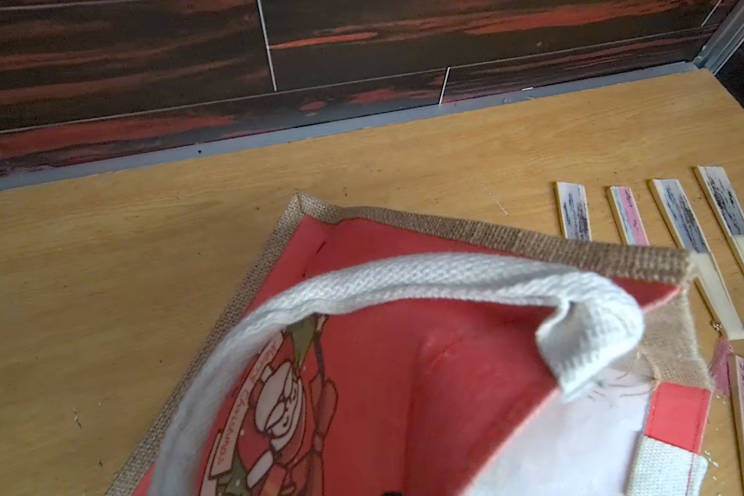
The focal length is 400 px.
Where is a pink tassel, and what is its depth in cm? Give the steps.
Location: (720, 363)
Edge pixels: (719, 395), (723, 333)
Span in the image = sqrt((723 - 719)^2 + (395 - 333)^2) = 62 px
Real span ≈ 6.7 cm
Distance from the camera = focal length * real span / span in the image = 400 * 6.7 / 62 = 43.2 cm
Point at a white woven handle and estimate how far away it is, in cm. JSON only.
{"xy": [593, 329], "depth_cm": 8.2}
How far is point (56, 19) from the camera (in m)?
0.337
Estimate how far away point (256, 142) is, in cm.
49.1
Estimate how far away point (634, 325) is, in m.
0.082
